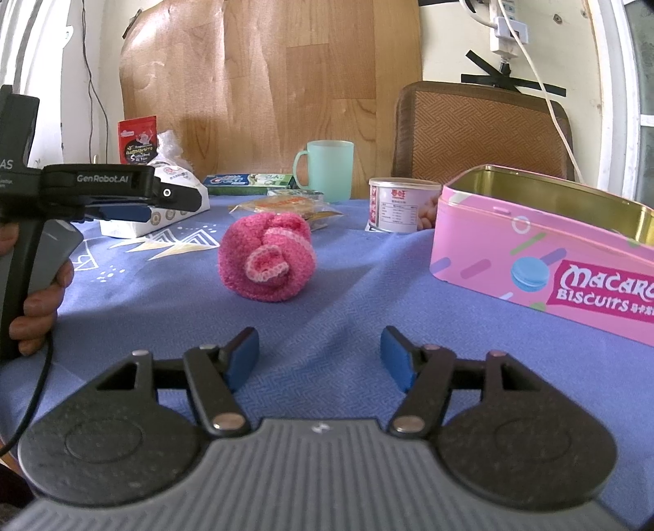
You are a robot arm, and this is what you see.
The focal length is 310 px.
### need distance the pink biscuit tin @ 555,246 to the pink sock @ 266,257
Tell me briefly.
~184 mm

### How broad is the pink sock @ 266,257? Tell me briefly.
Looks like 65 mm.

